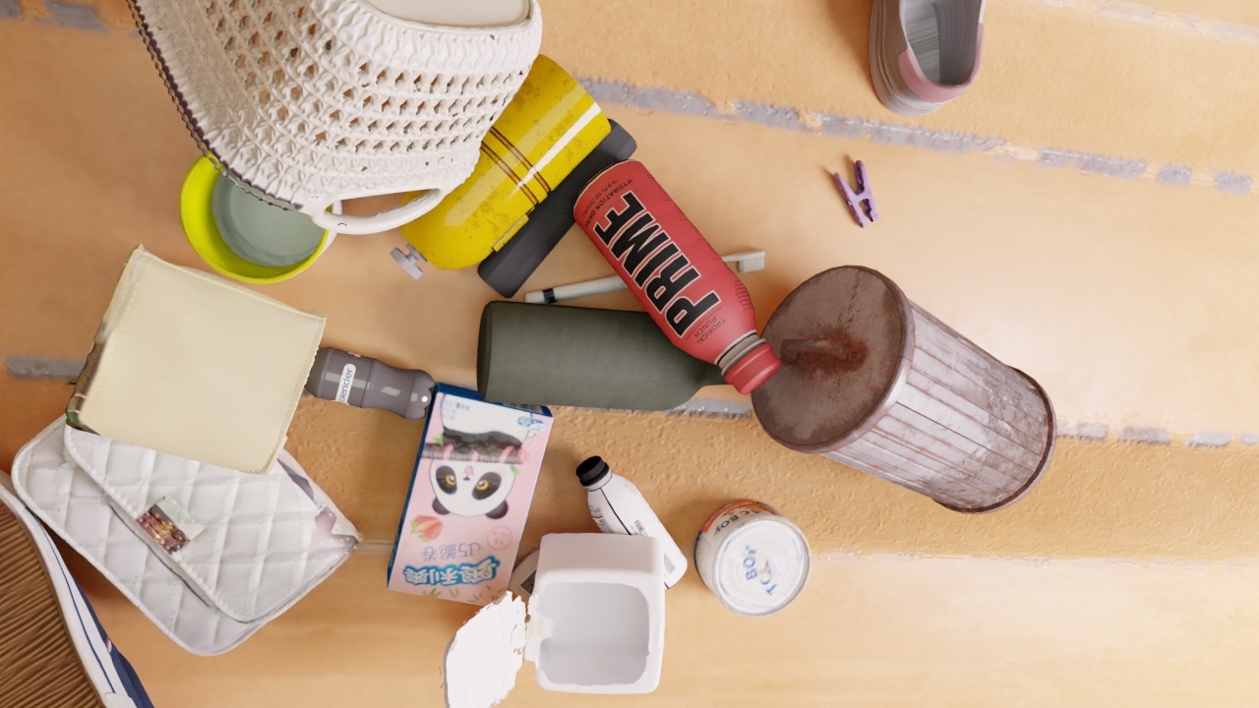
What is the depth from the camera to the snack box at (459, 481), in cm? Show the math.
Opposite edges: (493, 403), (444, 599)
Real size across the line of sight ≈ 14.9 cm
Size in pixels = sqrt((493 - 444)^2 + (599 - 403)^2) = 202 px
Focal length ≈ 900 px
Distance = focal length * real size / size in pixels = 900 * 14.9 / 202 = 66.4 cm
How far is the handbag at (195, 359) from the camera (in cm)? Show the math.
Opposite edges: (97, 331), (297, 408)
Real size across the line of sight ≈ 12.8 cm
Size in pixels = sqrt((297 - 97)^2 + (408 - 331)^2) = 214 px
Distance = focal length * real size / size in pixels = 900 * 12.8 / 214 = 53.8 cm
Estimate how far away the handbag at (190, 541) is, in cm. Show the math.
Opposite edges: (61, 417), (279, 616)
Real size across the line of sight ≈ 19.7 cm
Size in pixels = sqrt((279 - 61)^2 + (616 - 417)^2) = 295 px
Distance = focal length * real size / size in pixels = 900 * 19.7 / 295 = 60.1 cm
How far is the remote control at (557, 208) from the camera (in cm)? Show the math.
Opposite edges: (629, 133), (490, 287)
Real size across the line of sight ≈ 14.8 cm
Size in pixels = sqrt((629 - 490)^2 + (287 - 133)^2) = 207 px
Distance = focal length * real size / size in pixels = 900 * 14.8 / 207 = 64.3 cm
